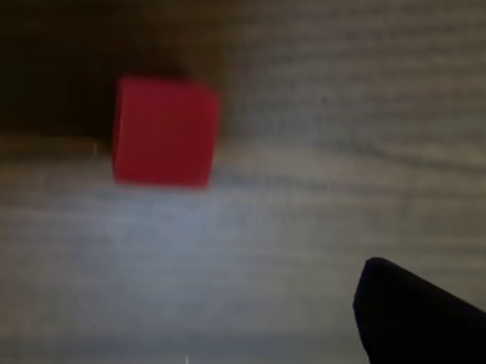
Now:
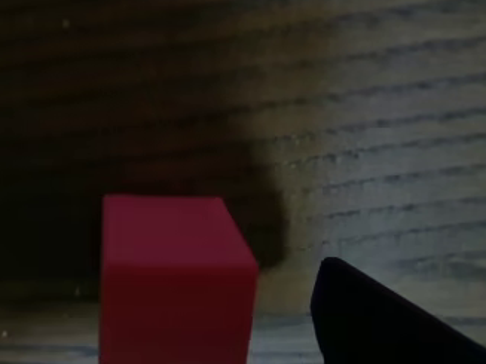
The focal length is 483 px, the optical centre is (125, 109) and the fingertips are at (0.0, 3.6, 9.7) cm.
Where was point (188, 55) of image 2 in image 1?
out of view
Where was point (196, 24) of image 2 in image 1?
out of view
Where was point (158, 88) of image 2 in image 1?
[160, 4]
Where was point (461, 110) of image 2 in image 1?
[359, 33]
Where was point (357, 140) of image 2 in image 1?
[291, 49]
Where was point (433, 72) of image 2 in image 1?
[340, 5]
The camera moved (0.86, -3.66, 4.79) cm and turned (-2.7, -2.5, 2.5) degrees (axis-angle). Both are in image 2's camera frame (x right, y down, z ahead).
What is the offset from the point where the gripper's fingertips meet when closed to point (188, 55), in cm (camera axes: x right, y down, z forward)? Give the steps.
Match in image 1: out of view, so can't triangulate
Estimated depth ~ 10.0 cm
Right of the camera = (x - centre x) * depth / focal length = (188 - 125) * 10.0 / 483 = 1.3 cm
Down from the camera = (y - centre y) * depth / focal length = (55 - 109) * 10.0 / 483 = -1.1 cm
From the fingertips = (right, down, depth) - fingertips = (1.3, -1.1, 10.0) - (0.0, 3.6, 9.7) = (1.3, -4.7, 0.3) cm
Between the fingers? no
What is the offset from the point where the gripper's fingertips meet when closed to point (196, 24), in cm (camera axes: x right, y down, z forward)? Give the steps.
Match in image 1: out of view, so can't triangulate
Estimated depth ~ 9.8 cm
Right of the camera = (x - centre x) * depth / focal length = (196 - 125) * 9.8 / 483 = 1.4 cm
Down from the camera = (y - centre y) * depth / focal length = (24 - 109) * 9.8 / 483 = -1.7 cm
From the fingertips = (right, down, depth) - fingertips = (1.4, -1.7, 9.8) - (0.0, 3.6, 9.7) = (1.4, -5.3, 0.1) cm
Between the fingers? no
